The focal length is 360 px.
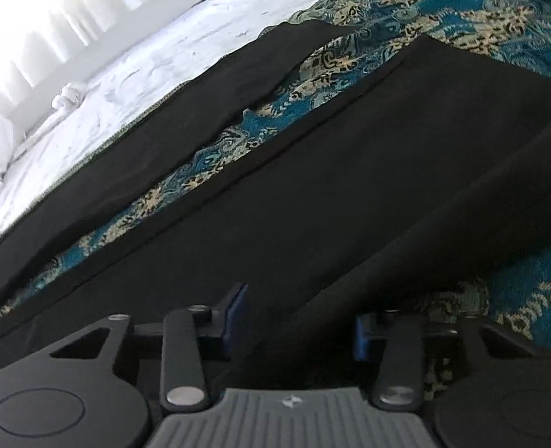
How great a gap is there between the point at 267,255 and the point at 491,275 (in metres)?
0.115

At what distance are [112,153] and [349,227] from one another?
39.1 cm

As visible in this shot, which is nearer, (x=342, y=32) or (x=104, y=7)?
(x=342, y=32)

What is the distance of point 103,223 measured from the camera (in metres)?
0.330

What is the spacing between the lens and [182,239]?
24.3 centimetres

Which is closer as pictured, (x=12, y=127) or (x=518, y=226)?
(x=518, y=226)

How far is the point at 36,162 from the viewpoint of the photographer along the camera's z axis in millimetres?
758

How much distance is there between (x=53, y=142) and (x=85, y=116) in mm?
123

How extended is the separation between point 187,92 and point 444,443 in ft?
1.618

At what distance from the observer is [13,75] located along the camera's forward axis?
1203mm

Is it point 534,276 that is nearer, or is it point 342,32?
point 534,276

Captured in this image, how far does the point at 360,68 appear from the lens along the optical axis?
0.938 feet

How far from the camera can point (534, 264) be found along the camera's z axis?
119 mm

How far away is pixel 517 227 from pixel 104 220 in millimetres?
336

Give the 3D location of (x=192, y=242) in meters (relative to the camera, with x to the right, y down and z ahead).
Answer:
(-0.055, 0.012, 0.237)

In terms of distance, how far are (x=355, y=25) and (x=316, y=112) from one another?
0.185 m

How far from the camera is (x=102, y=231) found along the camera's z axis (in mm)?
320

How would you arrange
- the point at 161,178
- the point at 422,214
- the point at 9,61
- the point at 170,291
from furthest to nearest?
the point at 9,61, the point at 161,178, the point at 170,291, the point at 422,214

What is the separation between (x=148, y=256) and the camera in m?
0.249

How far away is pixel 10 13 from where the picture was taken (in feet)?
3.498

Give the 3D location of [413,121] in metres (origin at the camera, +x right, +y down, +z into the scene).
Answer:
(0.085, -0.063, 0.209)

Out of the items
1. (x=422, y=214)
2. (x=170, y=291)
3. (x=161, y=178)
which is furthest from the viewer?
(x=161, y=178)

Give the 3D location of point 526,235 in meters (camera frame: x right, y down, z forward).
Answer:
(0.095, 0.006, 0.115)
